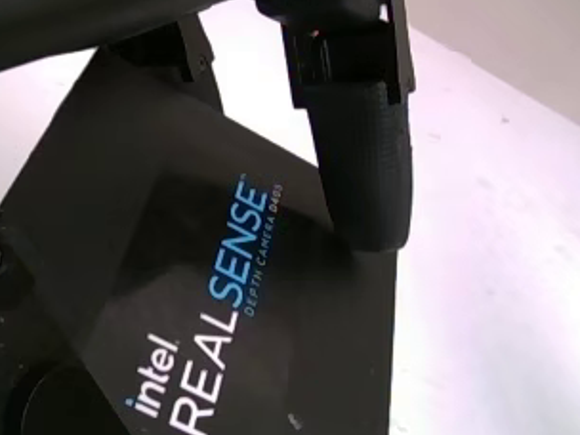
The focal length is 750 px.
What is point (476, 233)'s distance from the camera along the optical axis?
392mm

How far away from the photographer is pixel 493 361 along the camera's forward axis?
1.097 feet

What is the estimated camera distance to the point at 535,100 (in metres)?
0.561

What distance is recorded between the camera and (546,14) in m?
0.521

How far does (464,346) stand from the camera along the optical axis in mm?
331
